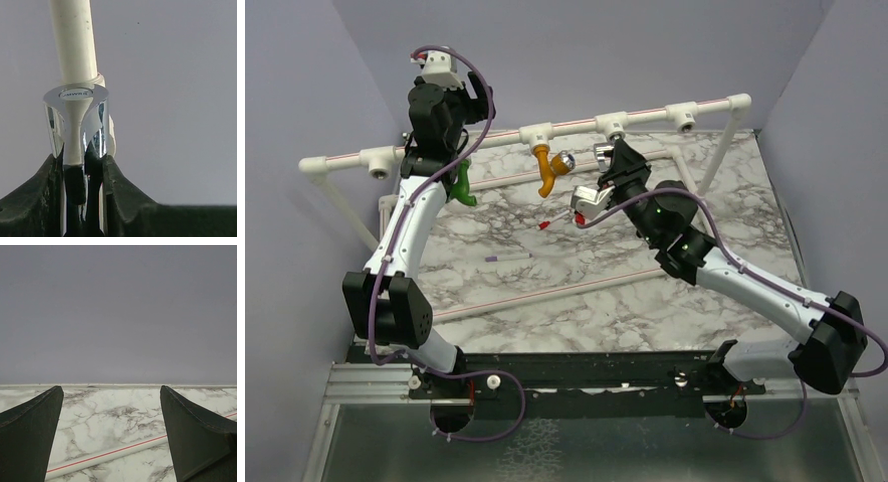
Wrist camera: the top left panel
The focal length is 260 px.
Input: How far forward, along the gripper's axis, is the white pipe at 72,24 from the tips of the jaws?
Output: 57 mm.
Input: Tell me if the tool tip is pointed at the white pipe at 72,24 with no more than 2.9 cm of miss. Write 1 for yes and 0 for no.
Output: 0
